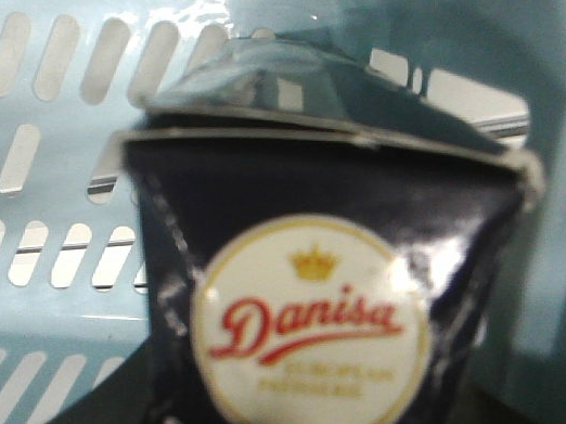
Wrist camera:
Distance of the surface at x=33, y=297 from camera < 10 cm?
=> no
Distance of the surface at x=231, y=133 from camera < 3 cm?
=> no
Distance of the surface at x=36, y=280 from camera < 30 cm?
=> yes
Distance of the surface at x=215, y=202 from camera < 3 cm?
=> no
